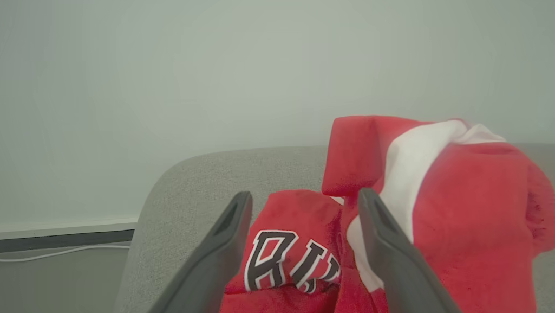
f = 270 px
Give the depth of the spot at pixel (x=511, y=11) relative to the camera. -> About 19.4 inches.
I need to know: is the spot at pixel (x=118, y=154) over 10 inches from the camera? Answer yes or no. -> Yes.
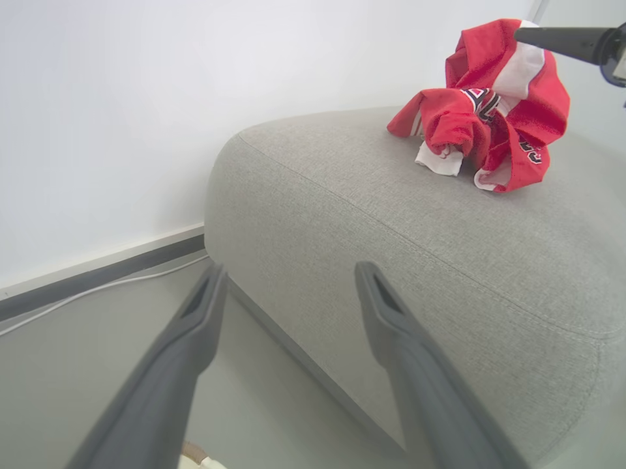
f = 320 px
Give the depth of the spot at pixel (x=18, y=375) relative to the camera. -> About 16.8 inches.
I need to know: is the grey seat near (x=401, y=215) over 6 inches from the camera? Answer yes or no. -> Yes.
